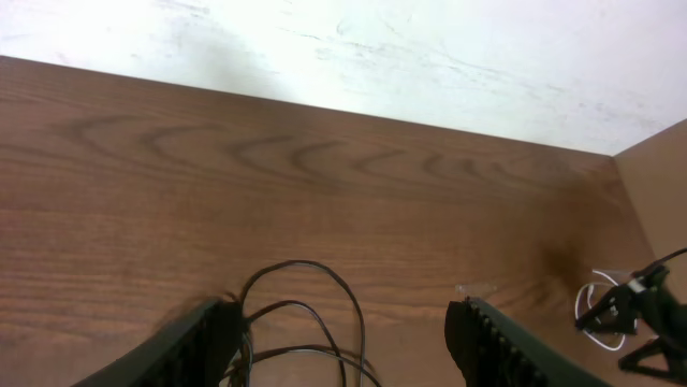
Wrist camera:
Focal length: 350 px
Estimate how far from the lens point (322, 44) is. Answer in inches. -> 18.8 in
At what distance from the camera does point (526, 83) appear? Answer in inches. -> 22.9 in
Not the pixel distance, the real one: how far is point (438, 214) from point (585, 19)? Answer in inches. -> 13.5 in
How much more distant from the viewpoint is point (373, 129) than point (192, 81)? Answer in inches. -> 4.0 in
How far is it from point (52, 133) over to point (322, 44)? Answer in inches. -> 14.3 in
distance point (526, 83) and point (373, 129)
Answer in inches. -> 10.5 in
